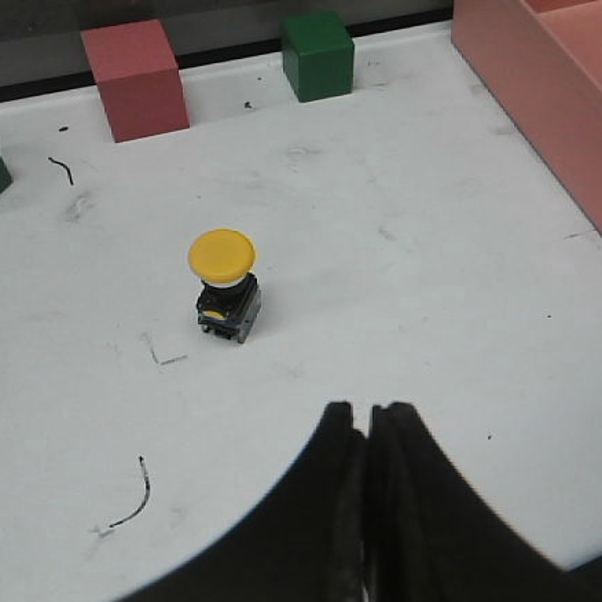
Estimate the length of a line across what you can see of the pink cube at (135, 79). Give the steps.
Physical size ≈ 5.7 cm
Edges: (98, 87), (177, 70)
Apparent size = √((177 - 98)² + (87 - 70)²) = 81 px
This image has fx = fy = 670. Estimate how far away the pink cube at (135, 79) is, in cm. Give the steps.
Distance = focal length × physical size / apparent size = 670 × 5.7 / 81 = 47.1 cm
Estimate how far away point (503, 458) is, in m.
0.419
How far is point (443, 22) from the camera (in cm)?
65.6
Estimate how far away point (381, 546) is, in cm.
9.8
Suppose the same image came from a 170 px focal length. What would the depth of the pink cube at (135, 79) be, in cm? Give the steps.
Distance = focal length × physical size / apparent size = 170 × 5.7 / 81 = 12.0 cm
